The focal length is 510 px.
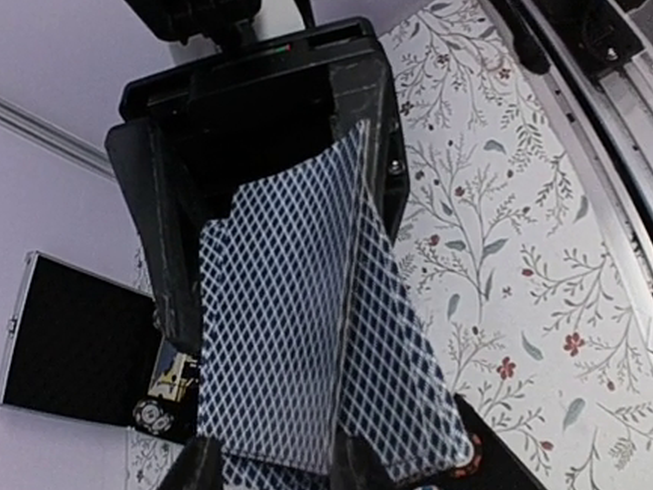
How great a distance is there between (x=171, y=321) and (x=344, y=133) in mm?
77

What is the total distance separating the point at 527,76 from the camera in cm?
50.5

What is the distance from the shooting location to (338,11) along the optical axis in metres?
0.690

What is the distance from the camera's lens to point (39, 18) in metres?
0.616

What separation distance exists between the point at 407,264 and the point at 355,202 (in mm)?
399

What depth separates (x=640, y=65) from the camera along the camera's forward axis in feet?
1.370

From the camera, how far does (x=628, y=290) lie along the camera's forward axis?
379mm

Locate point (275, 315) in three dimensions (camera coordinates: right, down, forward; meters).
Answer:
(-0.014, 0.020, 0.144)

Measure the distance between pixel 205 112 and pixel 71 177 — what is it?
780mm

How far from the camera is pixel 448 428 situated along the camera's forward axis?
104 millimetres

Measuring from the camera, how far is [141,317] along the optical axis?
708mm

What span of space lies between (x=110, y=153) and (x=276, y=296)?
0.252ft

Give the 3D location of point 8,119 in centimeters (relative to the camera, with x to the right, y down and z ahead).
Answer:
(-53.9, -20.5, 73.8)

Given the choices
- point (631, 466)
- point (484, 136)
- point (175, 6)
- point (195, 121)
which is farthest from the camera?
point (484, 136)

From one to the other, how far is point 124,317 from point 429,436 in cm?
65.5

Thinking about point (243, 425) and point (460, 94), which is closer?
point (243, 425)

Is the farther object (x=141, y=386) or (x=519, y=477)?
(x=141, y=386)

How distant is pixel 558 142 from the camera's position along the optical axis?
462 millimetres

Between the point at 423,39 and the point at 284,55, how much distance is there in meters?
0.512

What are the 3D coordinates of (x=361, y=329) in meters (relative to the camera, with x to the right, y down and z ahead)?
(0.009, 0.021, 0.125)

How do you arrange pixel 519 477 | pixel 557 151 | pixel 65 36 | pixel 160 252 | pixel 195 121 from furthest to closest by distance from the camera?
pixel 65 36
pixel 557 151
pixel 519 477
pixel 195 121
pixel 160 252

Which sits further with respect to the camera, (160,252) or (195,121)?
(195,121)

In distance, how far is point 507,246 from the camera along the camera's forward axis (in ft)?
1.523
